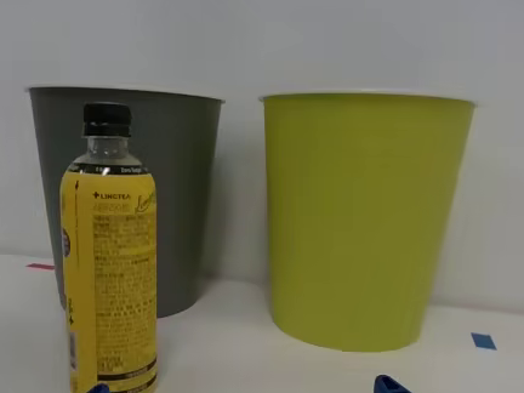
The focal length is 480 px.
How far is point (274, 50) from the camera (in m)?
0.555
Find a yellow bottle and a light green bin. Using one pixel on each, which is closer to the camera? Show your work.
Yellow bottle: pixel (108, 210), depth ~ 29.5 cm
Light green bin: pixel (359, 212), depth ~ 40.2 cm
Comparison: 29.5 < 40.2
Answer: yellow bottle
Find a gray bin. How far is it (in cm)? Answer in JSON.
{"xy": [178, 142], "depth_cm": 45.1}
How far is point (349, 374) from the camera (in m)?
0.400
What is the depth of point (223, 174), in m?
0.613
